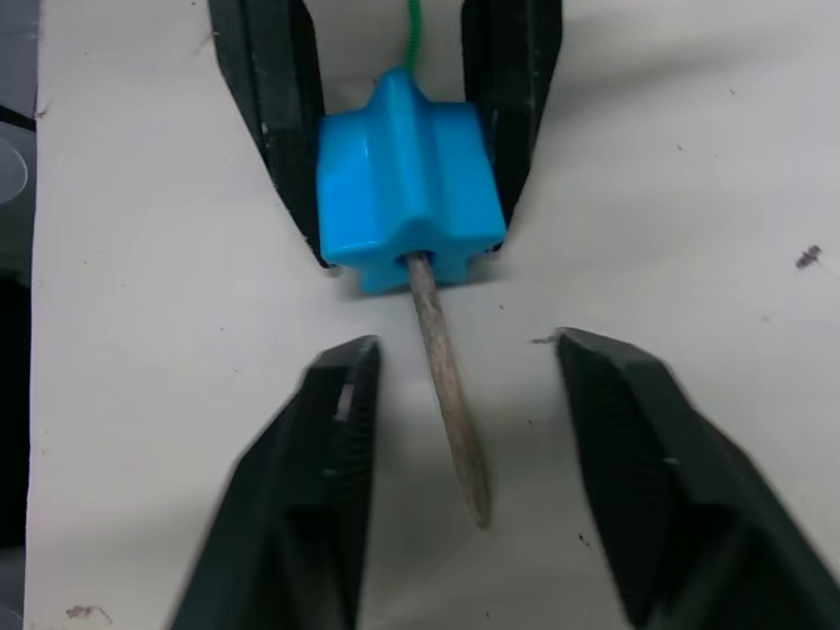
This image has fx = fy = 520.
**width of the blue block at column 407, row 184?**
3.1 centimetres

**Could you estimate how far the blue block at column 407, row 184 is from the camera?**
8.3 centimetres

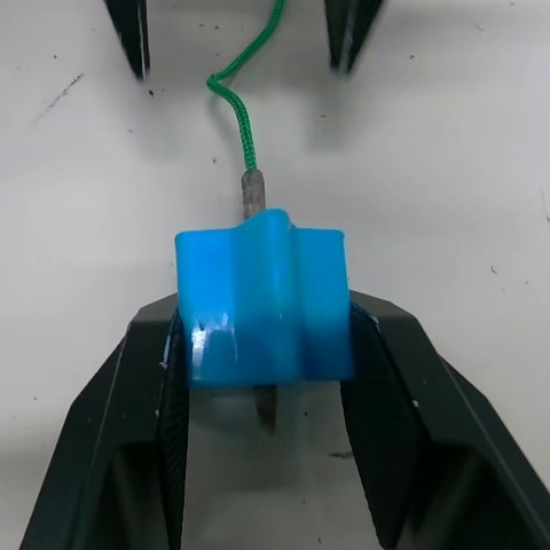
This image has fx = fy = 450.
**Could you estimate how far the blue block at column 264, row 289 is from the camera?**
7.6 centimetres

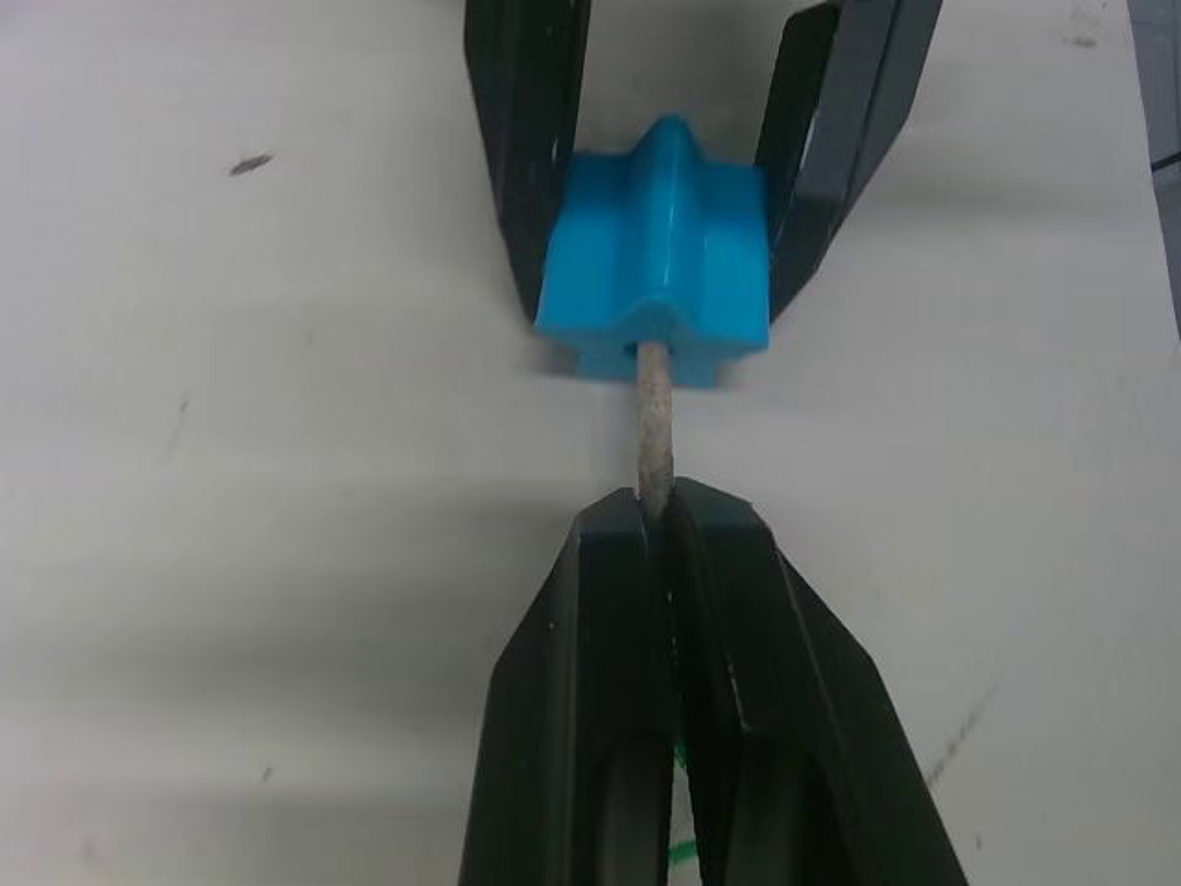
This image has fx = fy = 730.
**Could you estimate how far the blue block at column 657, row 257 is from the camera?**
9.7 centimetres

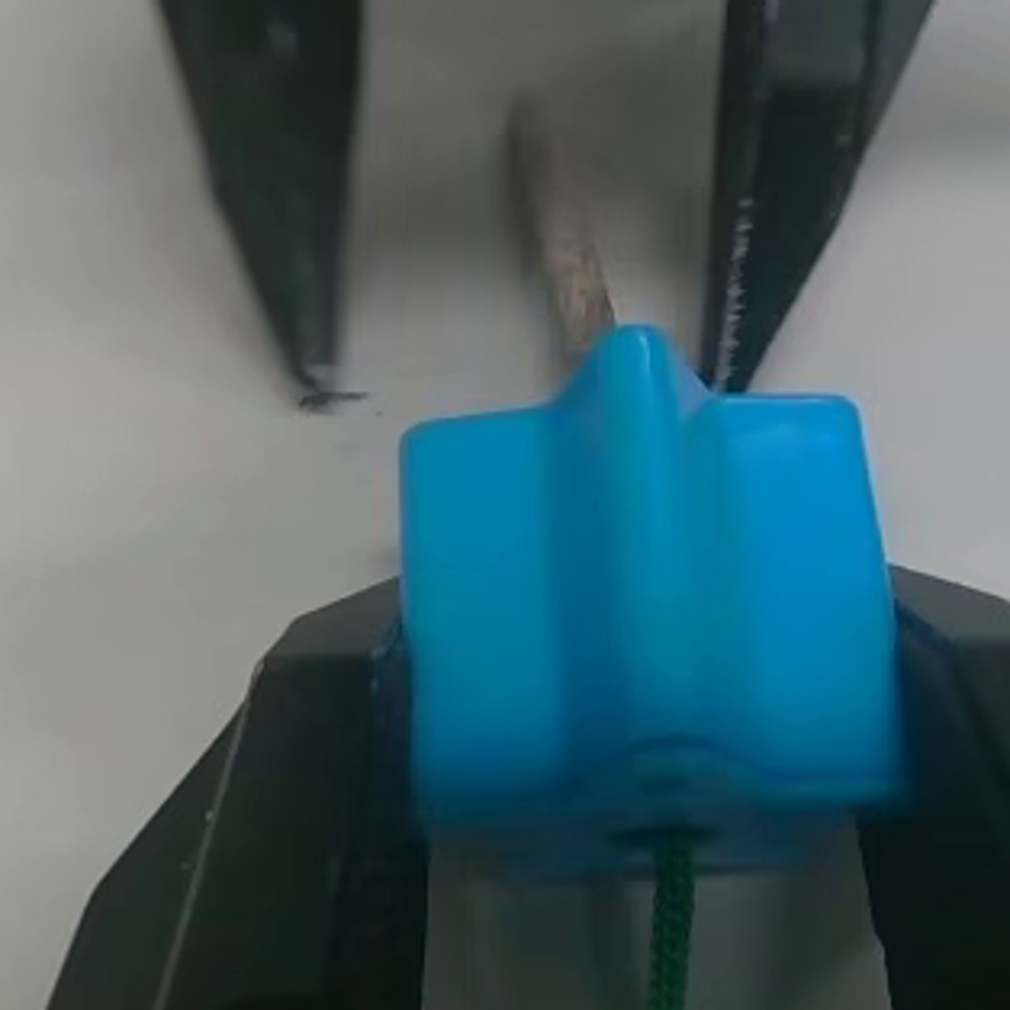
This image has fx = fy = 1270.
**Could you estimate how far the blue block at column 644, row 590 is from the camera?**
7.3 centimetres

